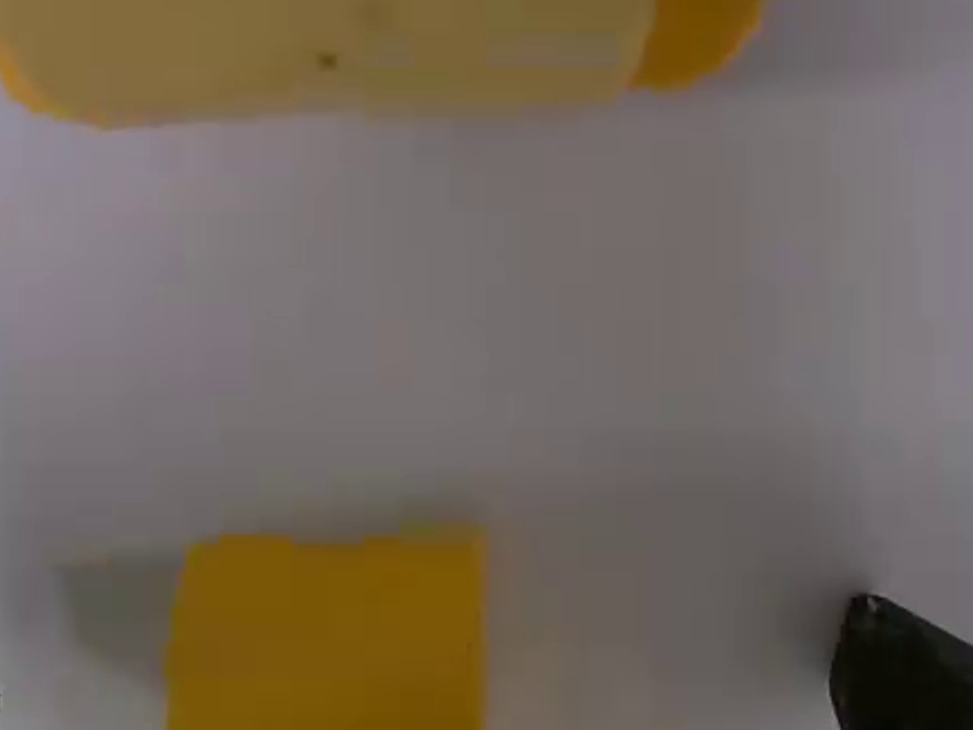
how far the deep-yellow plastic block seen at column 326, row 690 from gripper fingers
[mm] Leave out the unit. 16
